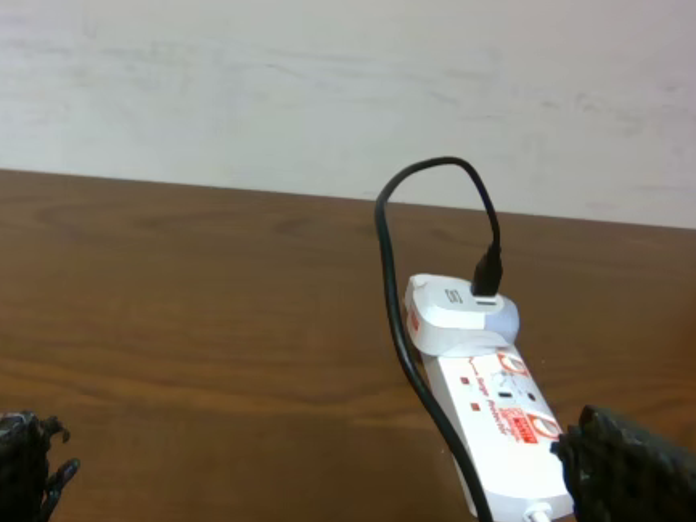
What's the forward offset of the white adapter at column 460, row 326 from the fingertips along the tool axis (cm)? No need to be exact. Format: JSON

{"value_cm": 22}

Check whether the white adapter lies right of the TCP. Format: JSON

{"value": true}

